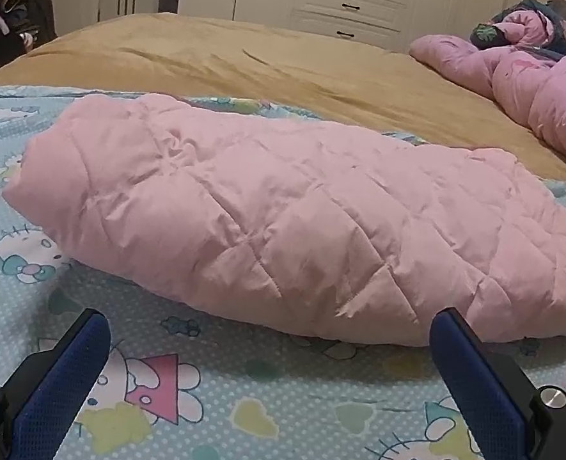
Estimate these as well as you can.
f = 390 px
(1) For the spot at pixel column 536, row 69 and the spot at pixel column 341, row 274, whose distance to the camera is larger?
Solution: the spot at pixel column 536, row 69
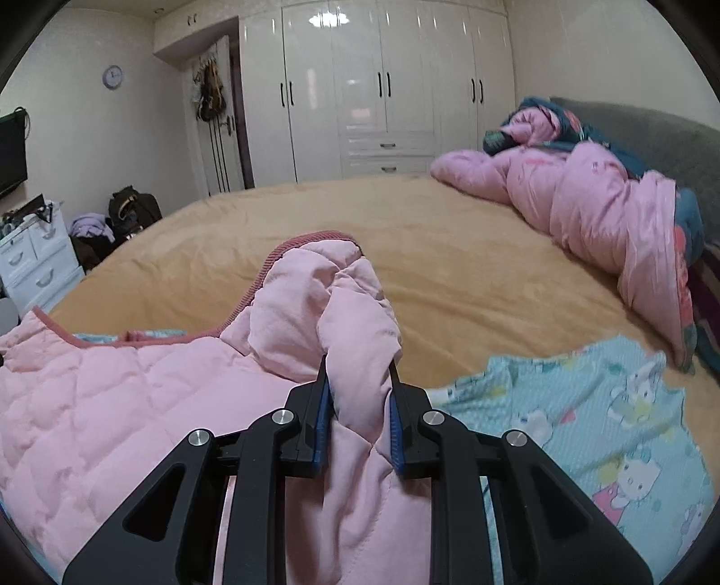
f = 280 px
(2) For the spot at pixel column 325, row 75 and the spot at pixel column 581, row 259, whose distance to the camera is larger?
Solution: the spot at pixel column 325, row 75
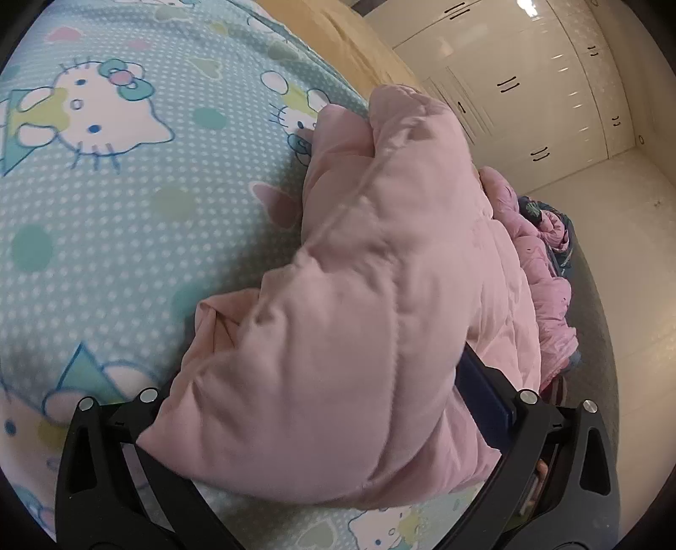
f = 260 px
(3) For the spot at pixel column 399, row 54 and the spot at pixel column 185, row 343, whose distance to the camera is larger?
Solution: the spot at pixel column 399, row 54
